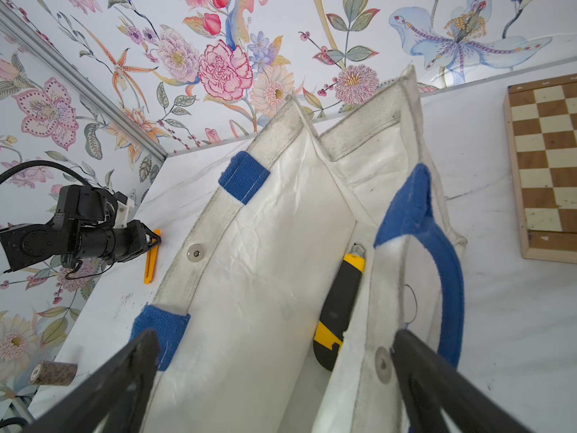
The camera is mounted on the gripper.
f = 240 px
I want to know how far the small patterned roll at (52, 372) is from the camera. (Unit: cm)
Around 48.6 centimetres.
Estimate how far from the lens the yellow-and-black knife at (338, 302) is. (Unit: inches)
The camera is 13.1 inches from the yellow-and-black knife at (338, 302).
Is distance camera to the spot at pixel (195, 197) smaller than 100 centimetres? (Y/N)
Y.
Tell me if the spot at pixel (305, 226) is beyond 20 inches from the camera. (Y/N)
N.
